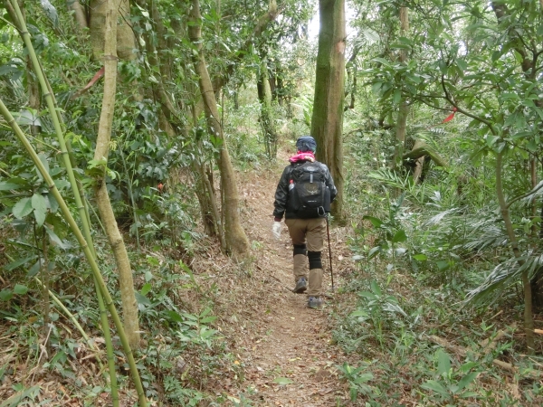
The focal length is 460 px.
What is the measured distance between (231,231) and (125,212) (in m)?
1.73

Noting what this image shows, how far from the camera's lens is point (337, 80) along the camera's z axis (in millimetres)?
8820

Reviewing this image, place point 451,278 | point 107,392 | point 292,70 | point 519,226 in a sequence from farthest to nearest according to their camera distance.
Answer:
1. point 292,70
2. point 451,278
3. point 519,226
4. point 107,392

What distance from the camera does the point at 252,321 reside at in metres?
5.23

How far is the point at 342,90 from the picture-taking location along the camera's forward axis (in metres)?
8.96

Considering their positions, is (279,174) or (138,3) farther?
(279,174)

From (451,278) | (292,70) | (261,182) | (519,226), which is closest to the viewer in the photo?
(519,226)

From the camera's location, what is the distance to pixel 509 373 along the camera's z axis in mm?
3447

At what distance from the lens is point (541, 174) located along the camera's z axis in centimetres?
494

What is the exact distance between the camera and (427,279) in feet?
18.0

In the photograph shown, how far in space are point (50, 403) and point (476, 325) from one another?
11.6 ft

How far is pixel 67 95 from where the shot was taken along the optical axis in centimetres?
390

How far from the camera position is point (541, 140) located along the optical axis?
12.2 feet

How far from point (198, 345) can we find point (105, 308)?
1673 mm

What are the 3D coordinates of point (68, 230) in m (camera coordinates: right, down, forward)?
(-1.20, 0.16, 2.72)

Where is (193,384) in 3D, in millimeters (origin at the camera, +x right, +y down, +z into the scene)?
(-593, 1374, 3490)

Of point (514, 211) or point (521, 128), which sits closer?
point (521, 128)

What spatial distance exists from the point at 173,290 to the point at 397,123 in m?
8.93

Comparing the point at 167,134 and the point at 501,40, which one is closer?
the point at 501,40

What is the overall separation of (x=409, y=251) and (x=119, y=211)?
352 cm

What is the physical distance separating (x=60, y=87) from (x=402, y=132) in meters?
9.18

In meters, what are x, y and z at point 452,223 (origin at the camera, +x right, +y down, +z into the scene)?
(2.18, 0.24, 5.55)

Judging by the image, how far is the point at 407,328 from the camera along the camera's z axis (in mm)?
4293
